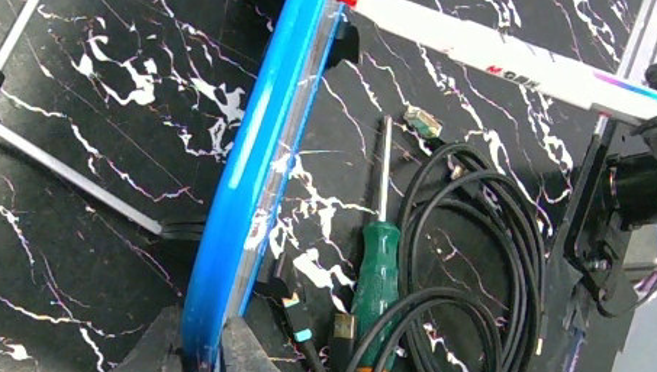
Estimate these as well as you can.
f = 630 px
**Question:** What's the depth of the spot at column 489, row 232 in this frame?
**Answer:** Its depth is about 18.3 inches.

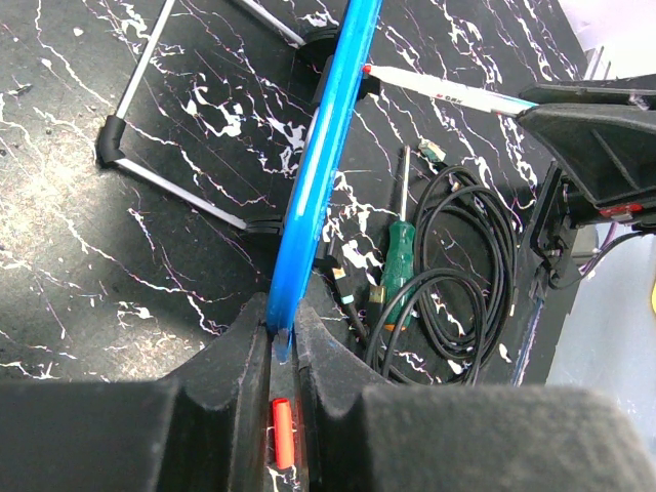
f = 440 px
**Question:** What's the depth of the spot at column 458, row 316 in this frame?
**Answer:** Its depth is about 16.7 inches.

